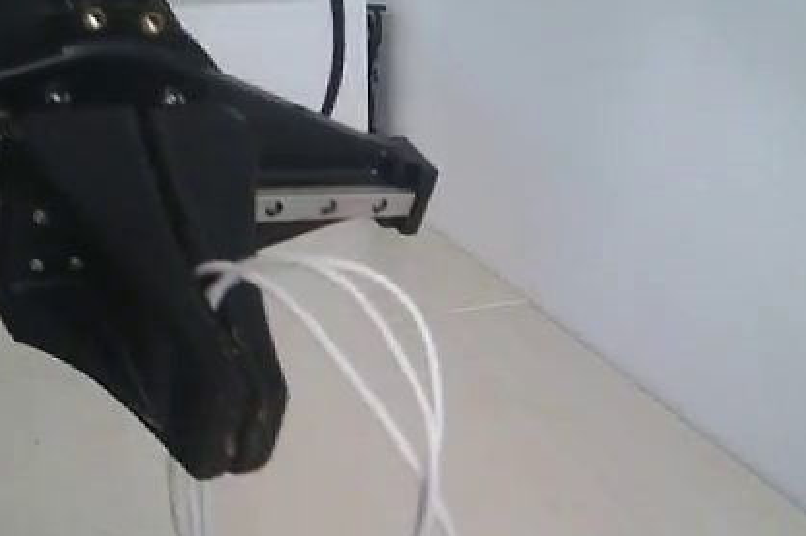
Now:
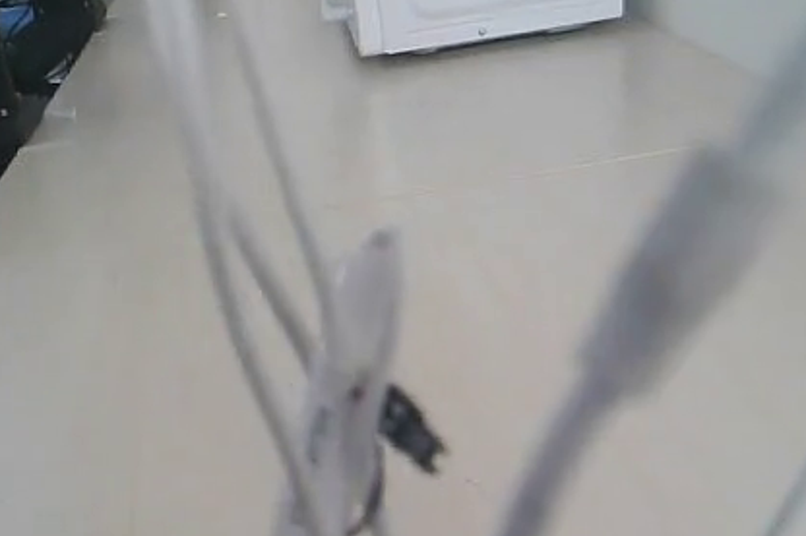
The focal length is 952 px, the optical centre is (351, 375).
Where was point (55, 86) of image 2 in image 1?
out of view
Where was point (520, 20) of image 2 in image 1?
hidden
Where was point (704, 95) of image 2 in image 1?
[433, 273]
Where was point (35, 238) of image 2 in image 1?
out of view
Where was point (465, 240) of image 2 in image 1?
hidden
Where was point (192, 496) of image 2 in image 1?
out of view
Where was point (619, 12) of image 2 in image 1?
hidden
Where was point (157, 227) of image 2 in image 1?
out of view
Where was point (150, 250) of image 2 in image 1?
out of view
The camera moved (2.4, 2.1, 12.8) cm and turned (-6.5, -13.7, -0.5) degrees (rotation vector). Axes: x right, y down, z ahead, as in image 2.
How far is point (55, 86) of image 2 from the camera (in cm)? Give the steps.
Match in image 1: out of view, so can't triangulate
Estimated depth ≈ 140.7 cm
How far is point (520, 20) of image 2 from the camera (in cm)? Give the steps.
Match in image 1: hidden, so can't triangulate
Estimated depth ≈ 108.2 cm
